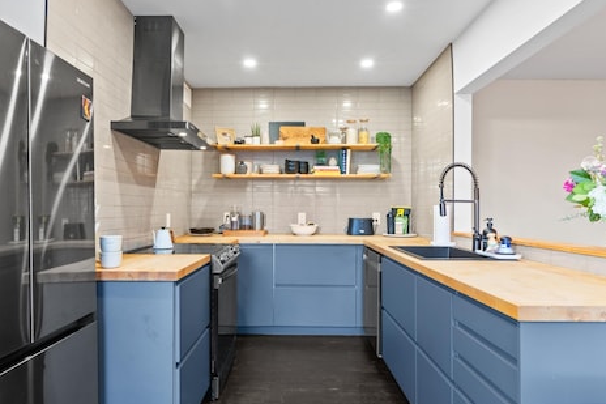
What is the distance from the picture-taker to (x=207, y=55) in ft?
11.2

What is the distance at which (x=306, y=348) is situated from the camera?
134 inches

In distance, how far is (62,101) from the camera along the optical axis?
1345 mm

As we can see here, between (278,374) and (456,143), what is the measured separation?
228 centimetres

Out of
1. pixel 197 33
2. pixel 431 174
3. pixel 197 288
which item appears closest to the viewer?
pixel 197 288

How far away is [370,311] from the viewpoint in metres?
3.37

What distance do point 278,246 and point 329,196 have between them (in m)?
1.00

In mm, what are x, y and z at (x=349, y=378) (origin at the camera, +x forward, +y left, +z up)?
(2801, -325, -1267)

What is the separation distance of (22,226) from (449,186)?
3030mm

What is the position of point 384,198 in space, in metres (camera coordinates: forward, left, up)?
(4.38, -0.89, 0.04)

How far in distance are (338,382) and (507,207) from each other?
2628 mm

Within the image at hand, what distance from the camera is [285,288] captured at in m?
3.66

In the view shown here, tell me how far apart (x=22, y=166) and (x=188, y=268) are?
0.93 meters

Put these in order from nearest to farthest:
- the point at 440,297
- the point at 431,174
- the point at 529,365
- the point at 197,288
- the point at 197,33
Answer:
the point at 529,365, the point at 440,297, the point at 197,288, the point at 197,33, the point at 431,174

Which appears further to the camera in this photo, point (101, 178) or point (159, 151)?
point (159, 151)

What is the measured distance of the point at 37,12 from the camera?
1732 millimetres

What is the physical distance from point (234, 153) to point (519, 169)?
301 cm

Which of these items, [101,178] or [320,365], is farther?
[320,365]

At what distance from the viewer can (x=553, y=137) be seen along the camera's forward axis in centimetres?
427

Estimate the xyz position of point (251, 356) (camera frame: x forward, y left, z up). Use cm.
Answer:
(318, 43, -128)

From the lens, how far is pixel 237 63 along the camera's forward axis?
3.60 metres

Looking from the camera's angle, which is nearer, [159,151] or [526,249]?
[526,249]

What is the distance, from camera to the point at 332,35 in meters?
3.06
